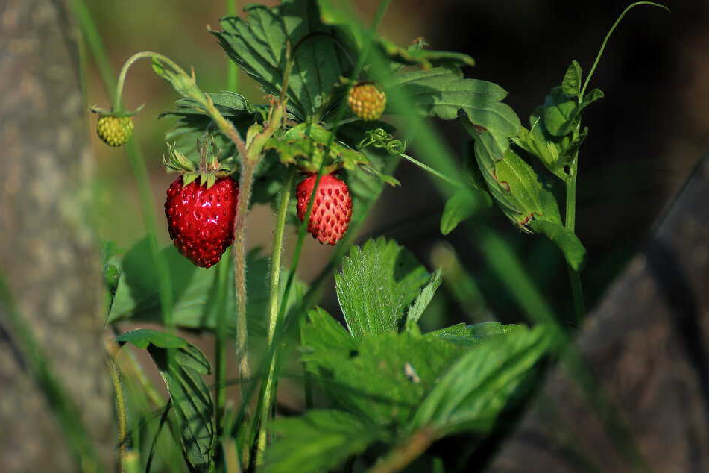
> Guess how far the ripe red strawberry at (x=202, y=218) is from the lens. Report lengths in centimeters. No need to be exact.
14
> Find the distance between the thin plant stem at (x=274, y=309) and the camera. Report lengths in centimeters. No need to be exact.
13
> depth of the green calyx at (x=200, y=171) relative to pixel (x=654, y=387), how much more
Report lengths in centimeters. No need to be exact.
5
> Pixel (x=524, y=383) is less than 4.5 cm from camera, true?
No
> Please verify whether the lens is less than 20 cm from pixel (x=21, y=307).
Yes
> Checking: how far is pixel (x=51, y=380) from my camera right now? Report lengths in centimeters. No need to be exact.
10
